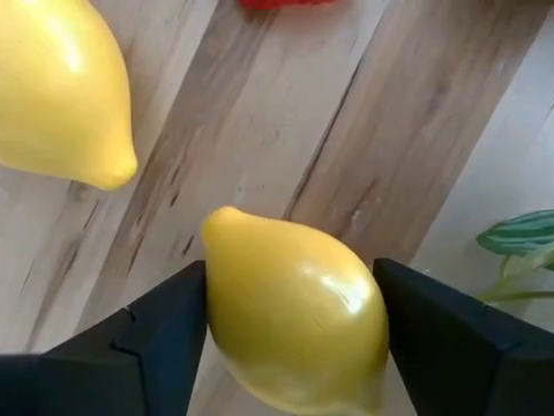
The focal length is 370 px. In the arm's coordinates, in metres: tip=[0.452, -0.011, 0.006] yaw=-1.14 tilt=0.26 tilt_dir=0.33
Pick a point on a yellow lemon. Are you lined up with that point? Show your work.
Yellow lemon: at (296, 312)
Spot straight below the gripper: (298, 271)
Error right in the picture ≈ -0.004 m
Error up in the picture ≈ 0.000 m
Picture right, in the arm's axes = (cos(yaw), sin(yaw)) = (cos(-1.14), sin(-1.14)) = (0.418, -0.909)
Picture up, in the arm's axes = (-sin(yaw), cos(yaw)) = (0.909, 0.418)
Move = error right × picture right + error up × picture up = -0.004 × (0.418, -0.909) + 0.000 × (0.909, 0.418) = (-0.002, 0.004) m
Target = tip + move = (0.452, -0.011) + (-0.002, 0.004) = (0.450, -0.007) m
Length of the move = √((-0.002)² + 0.004²) = 0.004 m
Lined up (within 0.02 m)? 0.004 < 0.02, so yes
